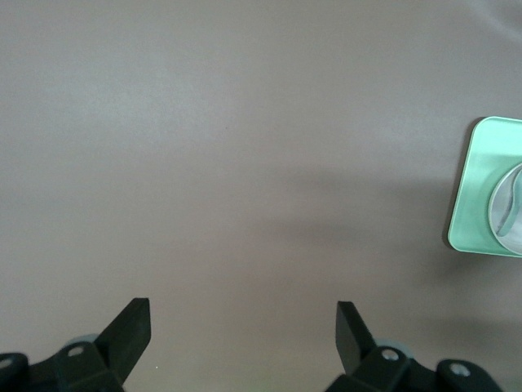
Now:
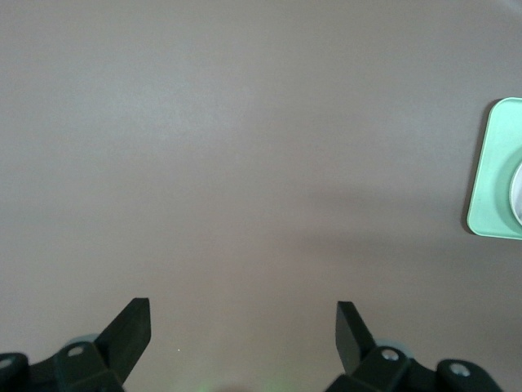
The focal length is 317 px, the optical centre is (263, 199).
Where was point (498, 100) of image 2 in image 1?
[482, 118]
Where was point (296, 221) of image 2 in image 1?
[280, 235]
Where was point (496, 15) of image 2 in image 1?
[482, 31]
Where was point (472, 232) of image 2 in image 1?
[452, 247]
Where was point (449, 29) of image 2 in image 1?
[437, 44]
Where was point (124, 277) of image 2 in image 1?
[99, 292]
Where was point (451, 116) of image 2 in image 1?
[436, 131]
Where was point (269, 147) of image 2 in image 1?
[253, 159]
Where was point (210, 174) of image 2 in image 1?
[190, 186]
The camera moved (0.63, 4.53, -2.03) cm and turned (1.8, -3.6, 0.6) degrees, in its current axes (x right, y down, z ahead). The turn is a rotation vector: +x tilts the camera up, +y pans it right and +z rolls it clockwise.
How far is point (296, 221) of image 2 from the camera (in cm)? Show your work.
Match in image 1: (280, 235)
Lens distortion: small
With the camera's turn undone = (280, 235) rotated by (-1.8, 3.6, -0.6) degrees = (301, 245)
Shift in y = 245 - 221 = 24 px
Pixels from centre = 245 - 199 = 46 px
Depth = (focal length × move down - pixels from centre × move ahead) / shift = (317 × 4.53 - 46 × (-2.03)) / 24 = (1436.01 - (-93.38)) / 24 = 1529.39 / 24 = 63.7 cm
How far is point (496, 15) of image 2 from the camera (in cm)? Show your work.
Match in image 1: (482, 31)
Lens distortion: small
With the camera's turn undone = (482, 31) rotated by (-1.8, 3.6, -0.6) degrees = (507, 34)
Shift in y = 34 - 15 = 19 px
Pixels from centre = 34 - 199 = -165 px
Depth = (focal length × move down - pixels from centre × move ahead) / shift = (317 × 4.53 - (-165) × (-2.03)) / 19 = (1436.01 - 334.95) / 19 = 1101.06 / 19 = 58.0 cm
